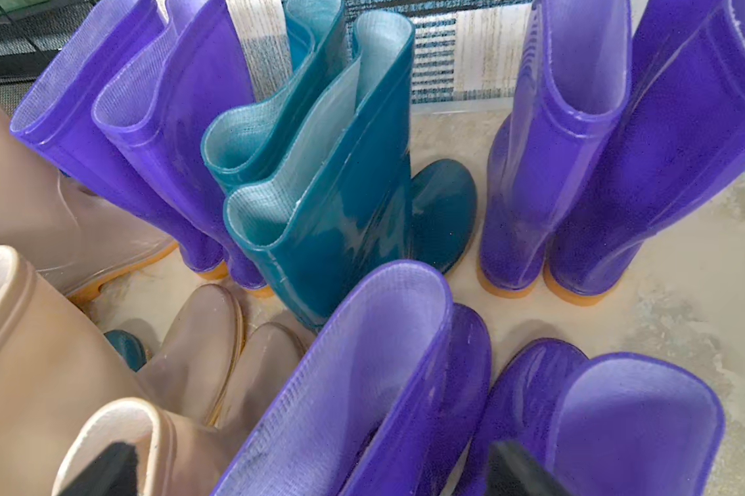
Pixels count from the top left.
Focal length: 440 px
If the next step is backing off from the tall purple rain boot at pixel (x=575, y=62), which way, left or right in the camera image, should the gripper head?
Left
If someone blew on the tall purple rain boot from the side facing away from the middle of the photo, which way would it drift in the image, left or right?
Left
